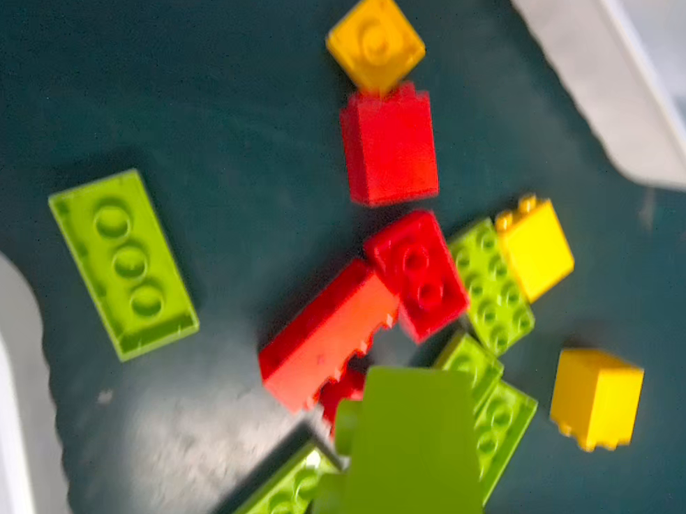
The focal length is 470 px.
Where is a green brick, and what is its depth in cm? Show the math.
Pixel: (501, 317)
Endpoints: (462, 233), (513, 344)
Apparent span = sqrt((513 - 462)^2 + (344 - 233)^2) = 122 px
Actual span: about 6.5 cm
Depth = focal length * actual span / apparent span = 470 * 6.5 / 122 = 25.0 cm
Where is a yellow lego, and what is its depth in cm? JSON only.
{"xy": [599, 384], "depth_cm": 25.1}
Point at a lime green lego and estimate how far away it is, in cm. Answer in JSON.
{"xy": [105, 213], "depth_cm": 17.9}
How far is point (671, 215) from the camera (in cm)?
28.9
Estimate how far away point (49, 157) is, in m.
0.18
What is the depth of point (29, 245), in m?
0.18
